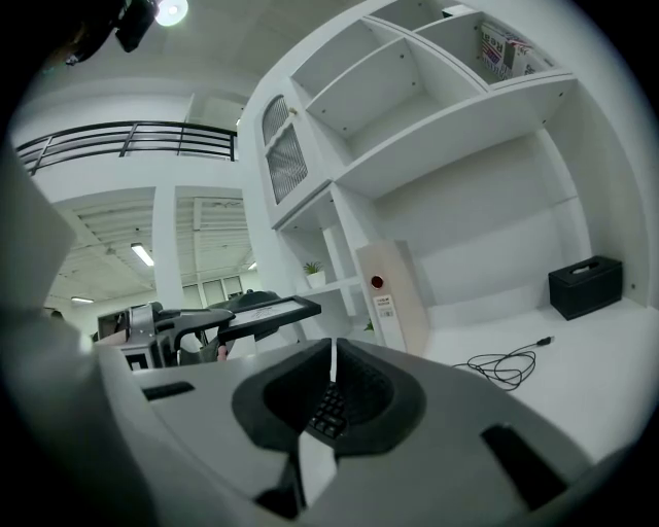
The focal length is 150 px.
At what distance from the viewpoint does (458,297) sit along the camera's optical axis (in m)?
0.439

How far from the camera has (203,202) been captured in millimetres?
1816

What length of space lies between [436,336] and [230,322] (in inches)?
21.37

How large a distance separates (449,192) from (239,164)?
2.354 m

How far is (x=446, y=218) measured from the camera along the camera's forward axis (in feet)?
1.435

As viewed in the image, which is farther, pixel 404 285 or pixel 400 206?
pixel 400 206

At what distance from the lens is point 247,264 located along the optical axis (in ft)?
15.530

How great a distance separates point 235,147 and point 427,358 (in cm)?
316.8

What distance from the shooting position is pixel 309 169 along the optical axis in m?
0.393

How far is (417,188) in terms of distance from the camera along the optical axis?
48.1cm

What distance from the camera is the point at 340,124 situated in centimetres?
48.3

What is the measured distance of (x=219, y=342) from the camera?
159 mm

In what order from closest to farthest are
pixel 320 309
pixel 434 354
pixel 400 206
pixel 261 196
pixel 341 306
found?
pixel 320 309 → pixel 434 354 → pixel 400 206 → pixel 341 306 → pixel 261 196

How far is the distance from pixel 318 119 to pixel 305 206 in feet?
1.108

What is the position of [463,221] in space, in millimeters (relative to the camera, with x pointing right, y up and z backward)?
(425, 132, -403)

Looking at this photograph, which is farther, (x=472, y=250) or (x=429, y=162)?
(x=472, y=250)

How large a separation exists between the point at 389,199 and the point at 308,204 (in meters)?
0.322

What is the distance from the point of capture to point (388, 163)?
33.5 centimetres

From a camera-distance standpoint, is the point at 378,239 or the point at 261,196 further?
the point at 261,196

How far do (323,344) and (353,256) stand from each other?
26.9 cm

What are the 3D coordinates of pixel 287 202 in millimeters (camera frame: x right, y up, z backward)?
(-138, 193, -467)

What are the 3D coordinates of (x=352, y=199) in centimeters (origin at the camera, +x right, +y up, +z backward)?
(5.9, 17.7, -41.2)

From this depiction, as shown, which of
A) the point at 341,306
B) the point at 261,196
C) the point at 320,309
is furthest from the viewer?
the point at 261,196
